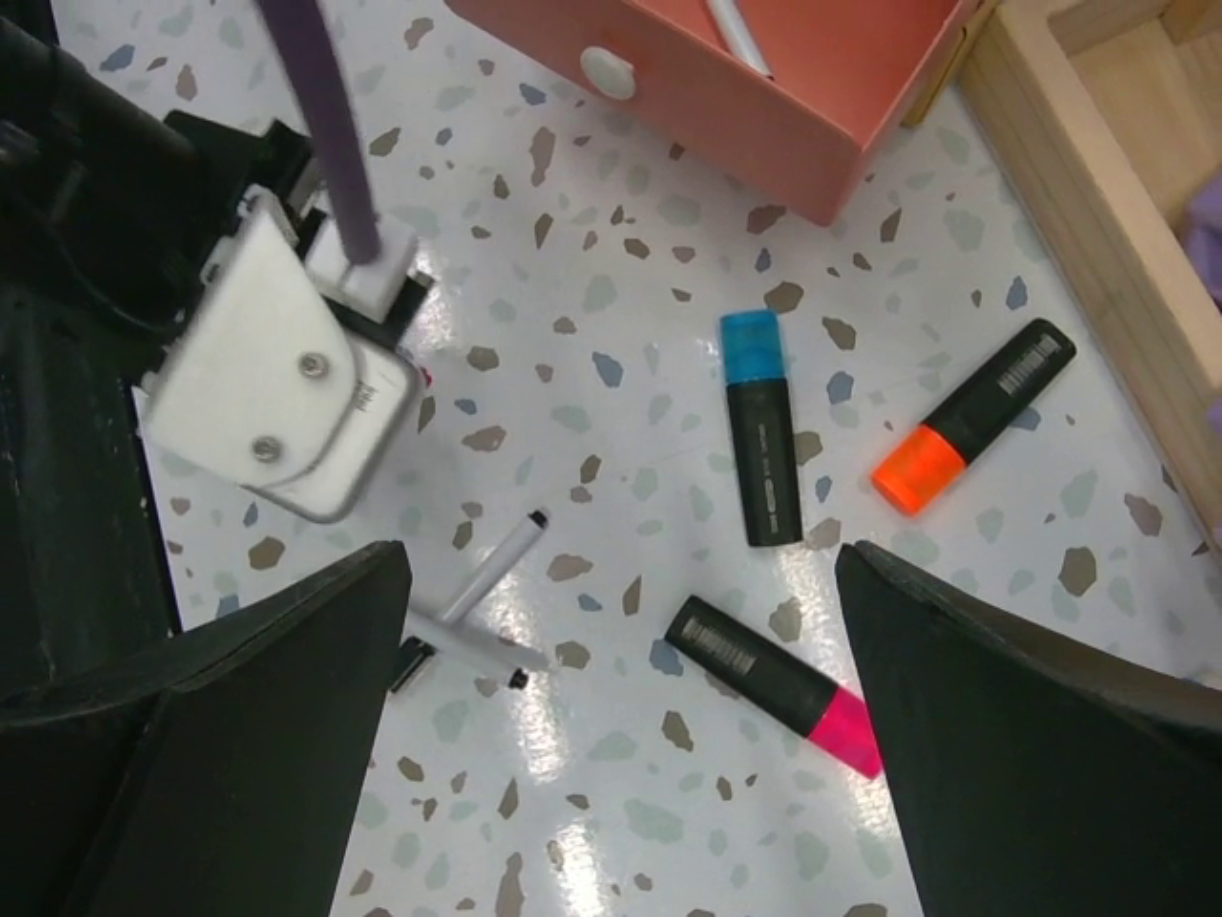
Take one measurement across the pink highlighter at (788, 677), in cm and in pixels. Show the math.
True span ~ 2.6 cm
Edges: (767, 711), (800, 659)
Span in pixels = sqrt((800 - 767)**2 + (711 - 659)**2) = 62 px
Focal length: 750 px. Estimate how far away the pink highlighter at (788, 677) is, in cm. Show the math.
Distance = focal length * true span / span in pixels = 750 * 2.6 / 62 = 31.5 cm
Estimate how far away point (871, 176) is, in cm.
35.5
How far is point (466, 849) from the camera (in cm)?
33.4
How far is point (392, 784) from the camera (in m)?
0.341
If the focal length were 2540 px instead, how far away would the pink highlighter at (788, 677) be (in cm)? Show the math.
Distance = focal length * true span / span in pixels = 2540 * 2.6 / 62 = 106.5 cm
